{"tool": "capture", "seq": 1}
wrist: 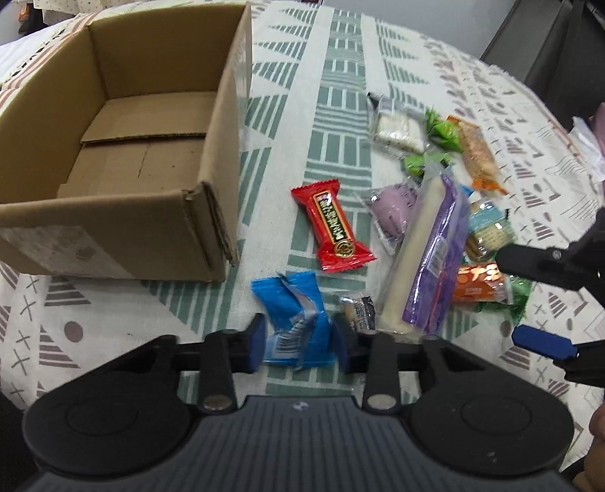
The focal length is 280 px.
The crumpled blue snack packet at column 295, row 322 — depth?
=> 5.5 inches
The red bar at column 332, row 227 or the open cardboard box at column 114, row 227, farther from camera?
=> the red bar
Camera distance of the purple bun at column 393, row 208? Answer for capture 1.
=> 7.2 inches
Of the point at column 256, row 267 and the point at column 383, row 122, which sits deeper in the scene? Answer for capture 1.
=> the point at column 383, row 122
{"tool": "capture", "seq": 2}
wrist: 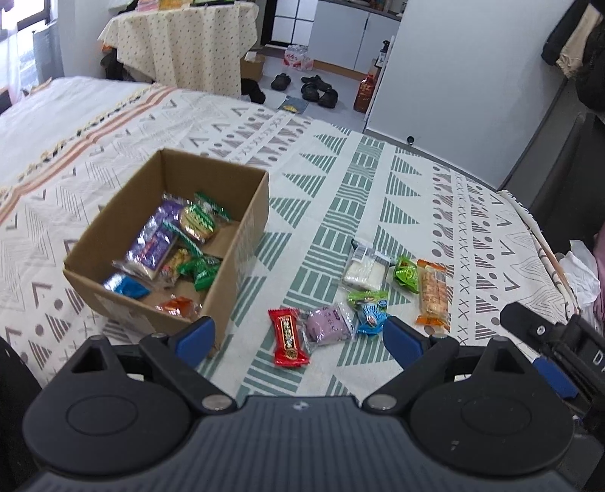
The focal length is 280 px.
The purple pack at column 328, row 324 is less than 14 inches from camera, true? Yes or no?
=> yes
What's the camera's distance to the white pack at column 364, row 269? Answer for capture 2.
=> 13.3 inches
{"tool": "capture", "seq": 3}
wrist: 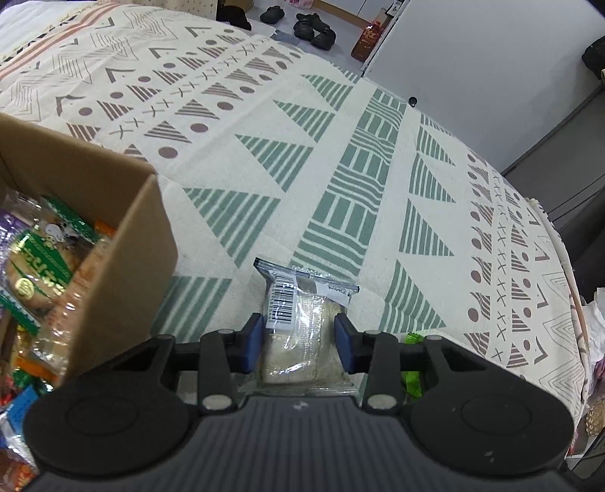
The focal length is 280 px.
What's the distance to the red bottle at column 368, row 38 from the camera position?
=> 47.2 inches
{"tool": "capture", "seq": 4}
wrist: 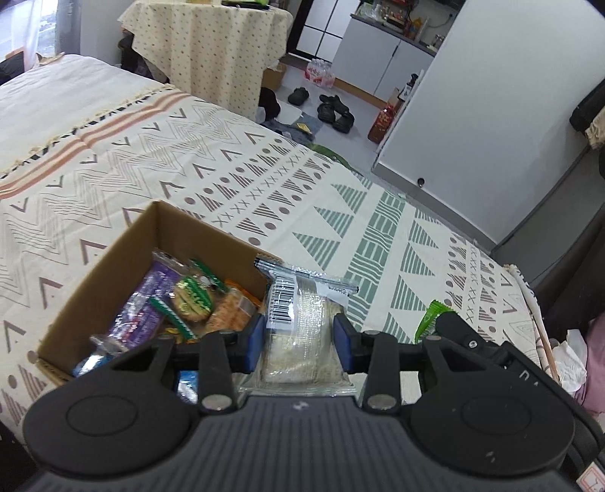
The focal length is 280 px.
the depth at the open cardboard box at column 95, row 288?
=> 7.7 inches
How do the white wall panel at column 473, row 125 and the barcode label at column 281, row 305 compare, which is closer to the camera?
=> the barcode label
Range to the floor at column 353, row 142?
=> 64.1 inches
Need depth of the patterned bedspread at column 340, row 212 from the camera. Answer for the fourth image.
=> 19.3 inches
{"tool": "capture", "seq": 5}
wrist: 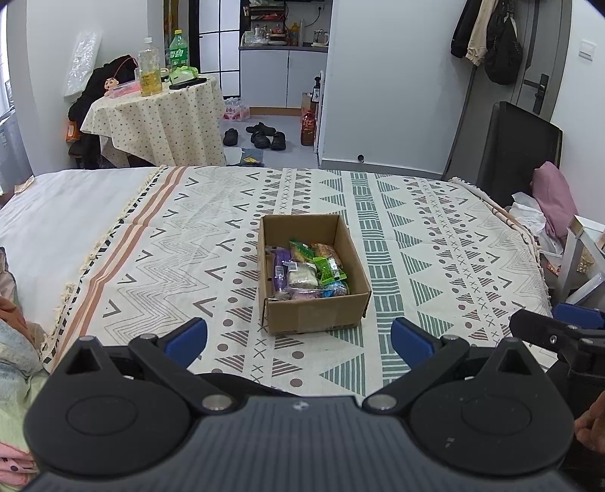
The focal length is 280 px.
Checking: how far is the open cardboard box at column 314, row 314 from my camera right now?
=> 15.5 inches
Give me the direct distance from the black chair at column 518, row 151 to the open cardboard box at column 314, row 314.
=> 36.5 inches
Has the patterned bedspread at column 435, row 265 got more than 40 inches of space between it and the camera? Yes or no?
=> no
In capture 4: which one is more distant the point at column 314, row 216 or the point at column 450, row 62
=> the point at column 450, row 62
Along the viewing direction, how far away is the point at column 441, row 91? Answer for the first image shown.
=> 12.1 inches
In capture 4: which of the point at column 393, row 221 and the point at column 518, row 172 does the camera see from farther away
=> the point at column 518, row 172
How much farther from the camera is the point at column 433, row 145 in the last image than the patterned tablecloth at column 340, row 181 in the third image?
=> 55.0 inches
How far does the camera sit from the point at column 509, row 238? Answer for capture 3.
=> 12.3 inches
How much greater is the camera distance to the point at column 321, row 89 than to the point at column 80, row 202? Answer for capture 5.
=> 37.2 inches
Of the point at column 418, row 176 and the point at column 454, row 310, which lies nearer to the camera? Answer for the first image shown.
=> the point at column 454, row 310
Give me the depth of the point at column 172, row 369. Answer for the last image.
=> 2.8 inches
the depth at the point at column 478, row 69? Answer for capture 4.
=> 36.2 inches
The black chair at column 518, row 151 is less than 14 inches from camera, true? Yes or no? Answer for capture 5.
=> no
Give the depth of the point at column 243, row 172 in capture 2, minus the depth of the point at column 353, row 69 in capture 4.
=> -71.1 inches
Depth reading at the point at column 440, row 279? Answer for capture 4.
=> 17.9 inches
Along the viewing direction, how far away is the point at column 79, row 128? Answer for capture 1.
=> 6.6 inches
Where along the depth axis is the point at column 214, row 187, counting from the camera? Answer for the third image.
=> 8.2 inches
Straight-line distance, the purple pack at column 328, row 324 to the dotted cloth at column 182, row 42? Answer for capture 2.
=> 35.6 inches
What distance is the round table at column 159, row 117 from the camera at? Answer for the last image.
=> 31.5 inches
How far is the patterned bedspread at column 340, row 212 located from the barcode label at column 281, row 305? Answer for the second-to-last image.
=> 14.5 inches
